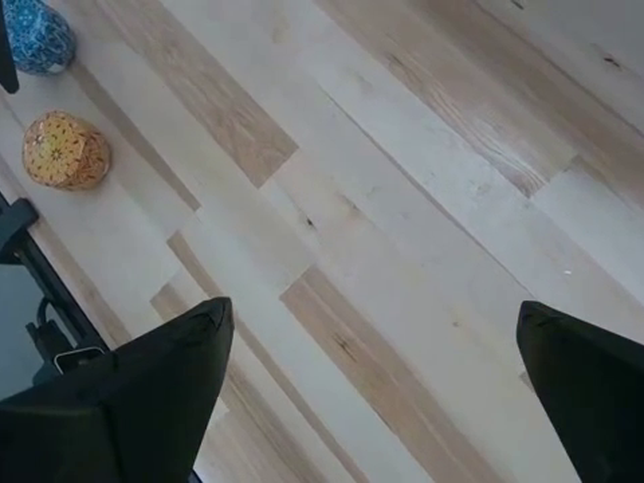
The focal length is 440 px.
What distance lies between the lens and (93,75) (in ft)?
1.334

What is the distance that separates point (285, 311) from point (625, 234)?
24.0 cm

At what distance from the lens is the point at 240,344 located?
13.44 inches

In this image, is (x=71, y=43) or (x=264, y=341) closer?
(x=264, y=341)

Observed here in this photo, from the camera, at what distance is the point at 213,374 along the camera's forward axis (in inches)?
3.73

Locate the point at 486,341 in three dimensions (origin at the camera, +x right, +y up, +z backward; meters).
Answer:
(0.112, -0.068, -0.292)

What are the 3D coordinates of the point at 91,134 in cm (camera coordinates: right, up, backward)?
(-18.9, 8.8, -36.3)

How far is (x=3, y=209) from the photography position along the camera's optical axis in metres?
0.421

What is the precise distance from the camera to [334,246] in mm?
328

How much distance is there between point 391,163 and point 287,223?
3.58 inches

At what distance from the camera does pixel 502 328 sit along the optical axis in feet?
0.950

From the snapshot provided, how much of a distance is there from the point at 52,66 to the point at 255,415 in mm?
356

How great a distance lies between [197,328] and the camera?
0.287ft

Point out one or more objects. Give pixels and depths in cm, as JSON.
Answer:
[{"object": "blue holder", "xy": [38, 32], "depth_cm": 37.7}]

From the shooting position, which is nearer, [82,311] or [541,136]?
[541,136]

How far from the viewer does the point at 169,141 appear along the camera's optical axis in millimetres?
377

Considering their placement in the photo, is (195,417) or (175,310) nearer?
(195,417)

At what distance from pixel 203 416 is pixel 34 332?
32.8cm
